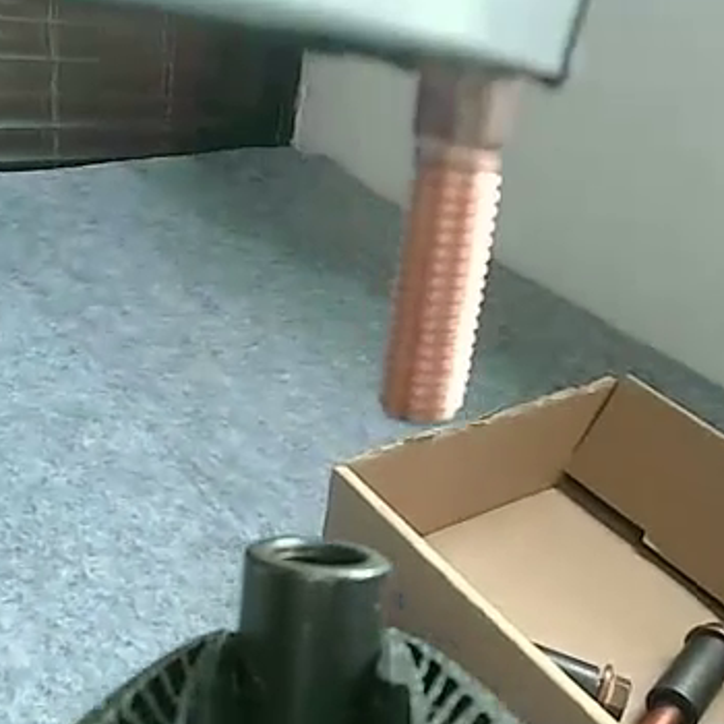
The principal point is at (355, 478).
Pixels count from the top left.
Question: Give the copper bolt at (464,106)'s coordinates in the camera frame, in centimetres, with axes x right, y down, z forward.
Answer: [1.1, -3.8, 9.5]

